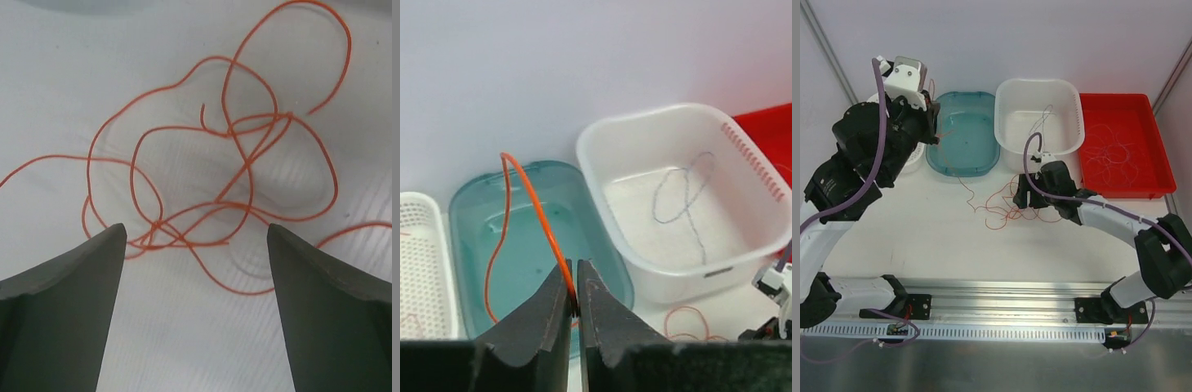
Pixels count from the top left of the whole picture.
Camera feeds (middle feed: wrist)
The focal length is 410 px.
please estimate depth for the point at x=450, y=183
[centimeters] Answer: approx. 75.2 cm
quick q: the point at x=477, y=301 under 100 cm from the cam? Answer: yes
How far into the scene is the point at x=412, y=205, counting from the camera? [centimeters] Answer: approx. 72.9 cm
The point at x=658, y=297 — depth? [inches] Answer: approx. 24.9 in
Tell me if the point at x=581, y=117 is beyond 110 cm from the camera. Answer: no
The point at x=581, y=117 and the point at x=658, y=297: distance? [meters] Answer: approx. 0.340 m
